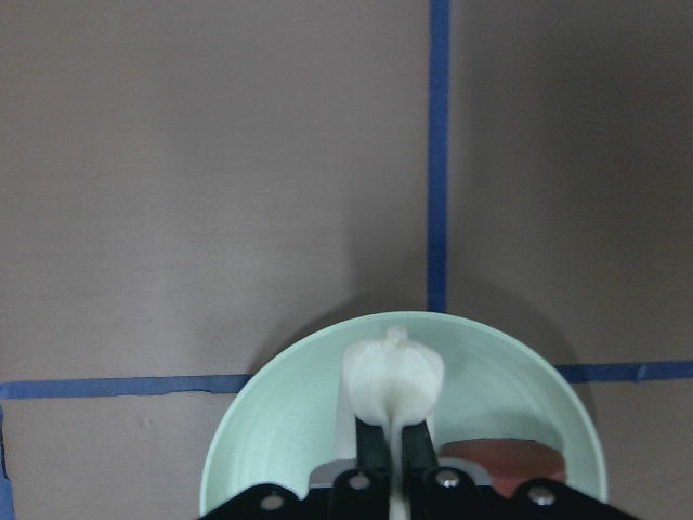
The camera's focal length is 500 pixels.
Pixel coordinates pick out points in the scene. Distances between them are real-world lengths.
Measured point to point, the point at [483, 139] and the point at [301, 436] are 178 mm apart.
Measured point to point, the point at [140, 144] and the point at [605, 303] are 250 mm apart.
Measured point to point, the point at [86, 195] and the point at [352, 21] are 158 mm apart.
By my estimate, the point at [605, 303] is 259 mm from the camera.
